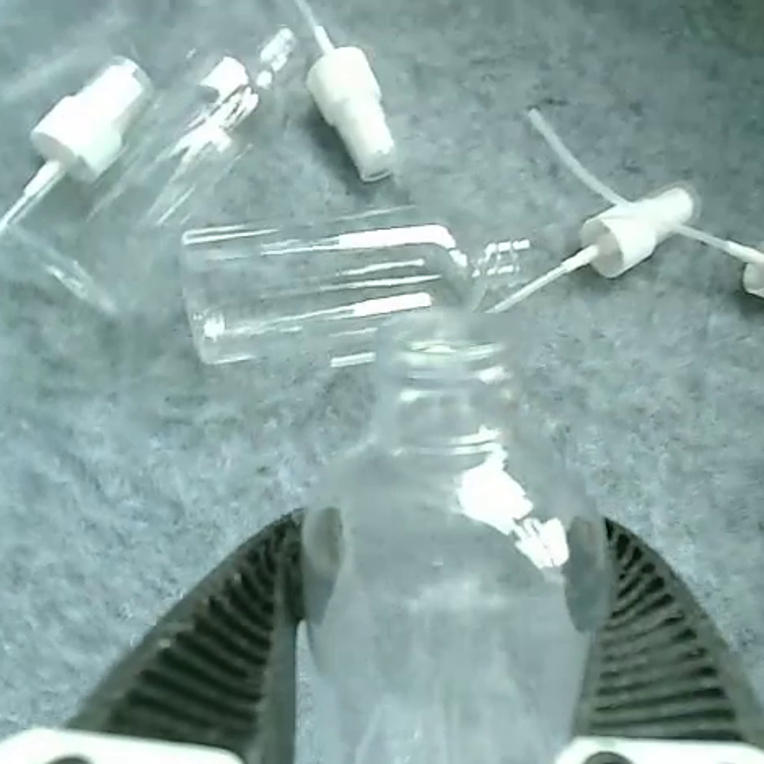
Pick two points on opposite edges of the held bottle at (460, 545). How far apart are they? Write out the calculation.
Physical span ≈ 4.6 cm
Endpoints: (303, 545), (606, 545)
Span in pixels = 606 - 303 = 303 px
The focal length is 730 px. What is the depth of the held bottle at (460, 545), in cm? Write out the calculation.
Distance from the camera = focal length · physical span / span in pixels = 730 · 4.6 / 303 = 11.1 cm
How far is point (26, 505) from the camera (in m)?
0.229
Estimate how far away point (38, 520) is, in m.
0.228
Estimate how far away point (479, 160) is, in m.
0.284
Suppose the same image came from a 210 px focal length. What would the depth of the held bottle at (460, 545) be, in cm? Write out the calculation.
Distance from the camera = focal length · physical span / span in pixels = 210 · 4.6 / 303 = 3.2 cm
